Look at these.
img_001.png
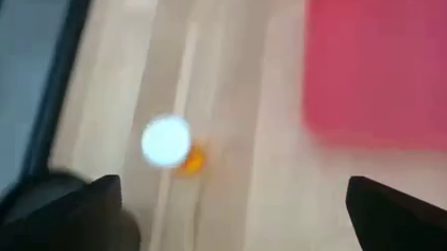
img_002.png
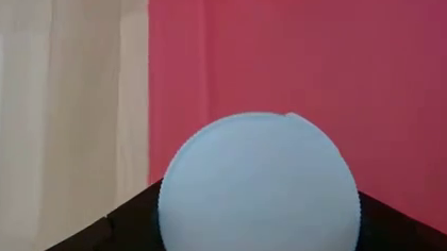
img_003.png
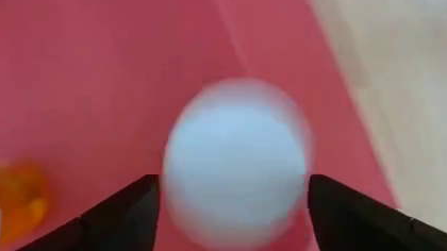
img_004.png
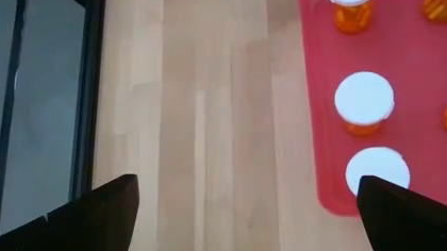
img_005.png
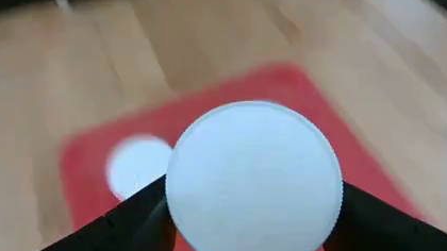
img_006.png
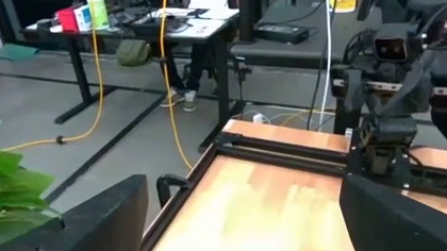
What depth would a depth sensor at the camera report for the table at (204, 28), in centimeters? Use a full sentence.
The distance between the lens and the table at (204, 28) is 217.1 centimeters.
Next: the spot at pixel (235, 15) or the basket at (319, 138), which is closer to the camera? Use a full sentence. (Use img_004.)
The nearer to the camera, of the spot at pixel (235, 15) and the basket at (319, 138), is the basket at (319, 138).
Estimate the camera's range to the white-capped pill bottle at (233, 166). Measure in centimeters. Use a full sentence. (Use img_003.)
From where the picture was taken, the white-capped pill bottle at (233, 166) is about 10.3 centimeters away.
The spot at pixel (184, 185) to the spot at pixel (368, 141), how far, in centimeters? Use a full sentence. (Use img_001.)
The spot at pixel (184, 185) and the spot at pixel (368, 141) sit about 17.8 centimeters from each other.
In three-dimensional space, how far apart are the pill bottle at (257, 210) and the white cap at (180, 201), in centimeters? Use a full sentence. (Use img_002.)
The direct distance between the pill bottle at (257, 210) and the white cap at (180, 201) works out to 1.8 centimeters.
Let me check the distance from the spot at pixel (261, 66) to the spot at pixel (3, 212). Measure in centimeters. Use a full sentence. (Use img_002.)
The vector from the spot at pixel (261, 66) to the spot at pixel (3, 212) has a length of 17.2 centimeters.
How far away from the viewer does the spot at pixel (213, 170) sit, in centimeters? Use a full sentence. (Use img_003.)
Relative to the camera, the spot at pixel (213, 170) sits at a depth of 10.2 centimeters.
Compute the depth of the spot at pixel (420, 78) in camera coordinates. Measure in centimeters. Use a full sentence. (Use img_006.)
Looking through the camera, the spot at pixel (420, 78) is about 50.9 centimeters away.
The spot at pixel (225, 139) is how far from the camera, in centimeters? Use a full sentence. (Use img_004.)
The depth of the spot at pixel (225, 139) is 39.2 centimeters.
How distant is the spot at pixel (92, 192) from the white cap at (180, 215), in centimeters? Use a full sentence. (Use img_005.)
In the real scene, the white cap at (180, 215) and the spot at pixel (92, 192) are separated by 15.1 centimeters, point to point.
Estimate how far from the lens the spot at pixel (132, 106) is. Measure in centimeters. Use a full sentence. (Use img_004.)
The estimated depth of the spot at pixel (132, 106) from the camera is 44.4 centimeters.
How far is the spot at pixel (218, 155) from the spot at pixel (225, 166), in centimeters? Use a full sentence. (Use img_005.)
As the crow flies, the spot at pixel (218, 155) to the spot at pixel (225, 166) is 0.4 centimeters.
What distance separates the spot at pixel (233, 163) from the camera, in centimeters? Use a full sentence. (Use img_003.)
The camera sees the spot at pixel (233, 163) at a depth of 10.3 centimeters.
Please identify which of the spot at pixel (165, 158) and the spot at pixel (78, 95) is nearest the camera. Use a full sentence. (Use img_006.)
Of the spot at pixel (78, 95) and the spot at pixel (165, 158), the one nearer the lens is the spot at pixel (165, 158).
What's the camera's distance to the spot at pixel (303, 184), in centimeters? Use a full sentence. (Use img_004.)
The camera sees the spot at pixel (303, 184) at a depth of 35.3 centimeters.
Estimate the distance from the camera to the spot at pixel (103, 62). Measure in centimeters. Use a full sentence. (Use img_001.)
The distance between the lens and the spot at pixel (103, 62) is 41.2 centimeters.
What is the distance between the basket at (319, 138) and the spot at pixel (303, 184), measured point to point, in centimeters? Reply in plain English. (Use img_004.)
Straight-line distance, the basket at (319, 138) to the spot at pixel (303, 184): 5.0 centimeters.
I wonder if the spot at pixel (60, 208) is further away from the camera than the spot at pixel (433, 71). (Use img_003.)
no
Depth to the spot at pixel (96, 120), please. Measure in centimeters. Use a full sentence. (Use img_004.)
The estimated depth of the spot at pixel (96, 120) from the camera is 45.6 centimeters.
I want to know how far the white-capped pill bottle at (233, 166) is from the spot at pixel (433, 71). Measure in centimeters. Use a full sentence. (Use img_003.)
The 3D distance between the white-capped pill bottle at (233, 166) and the spot at pixel (433, 71) comes to 14.9 centimeters.
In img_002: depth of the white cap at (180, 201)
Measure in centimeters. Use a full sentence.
The distance between the lens and the white cap at (180, 201) is 8.0 centimeters.
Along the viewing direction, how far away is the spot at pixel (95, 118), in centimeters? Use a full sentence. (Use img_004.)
The camera is separated from the spot at pixel (95, 118) by 45.6 centimeters.
